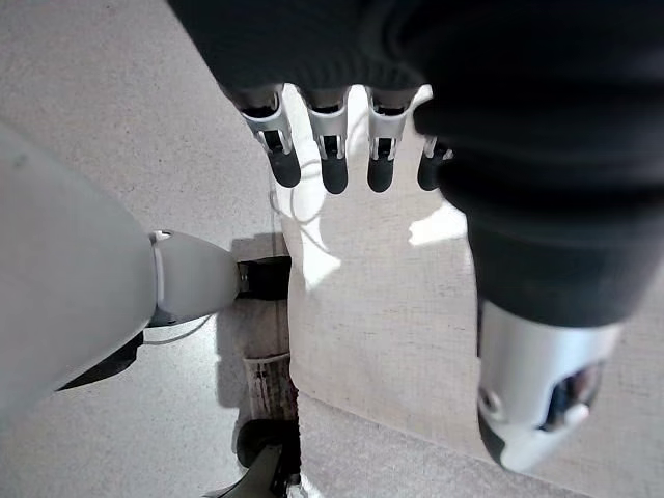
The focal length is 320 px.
[INFO] viewer distance to point (326, 102): 13.6 cm
[INFO] extra camera distance point (374, 268) compared to point (47, 294): 14.3 cm
[INFO] estimated depth of point (435, 352): 24.3 cm
[INFO] far object point (141, 156) vs point (564, 377): Point (141, 156)
[INFO] viewer distance to point (139, 31): 61.0 cm
[INFO] point (435, 352) / point (47, 294) distance: 23.1 cm
[INFO] point (326, 102) ↔ point (374, 268) distance: 17.0 cm
